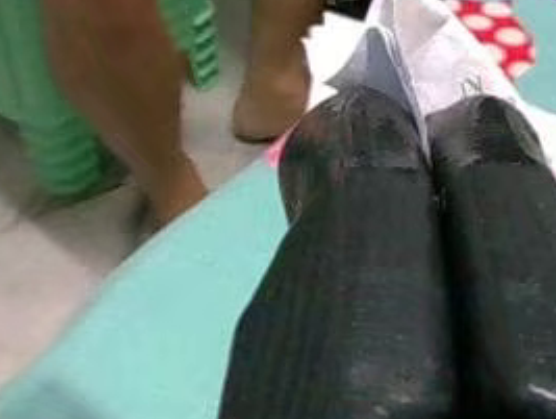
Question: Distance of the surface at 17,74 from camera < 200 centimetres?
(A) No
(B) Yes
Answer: (B) Yes

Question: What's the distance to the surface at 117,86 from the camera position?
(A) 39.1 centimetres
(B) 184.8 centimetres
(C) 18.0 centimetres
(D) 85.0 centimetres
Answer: (D) 85.0 centimetres

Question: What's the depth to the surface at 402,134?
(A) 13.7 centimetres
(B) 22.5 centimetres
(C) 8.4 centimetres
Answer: (C) 8.4 centimetres

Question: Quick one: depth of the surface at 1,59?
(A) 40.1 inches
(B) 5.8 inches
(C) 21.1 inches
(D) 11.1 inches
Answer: (A) 40.1 inches

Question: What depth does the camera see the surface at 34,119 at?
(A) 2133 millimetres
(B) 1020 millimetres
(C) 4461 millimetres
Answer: (B) 1020 millimetres

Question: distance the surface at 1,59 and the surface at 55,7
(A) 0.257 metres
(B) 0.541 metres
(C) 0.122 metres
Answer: (A) 0.257 metres

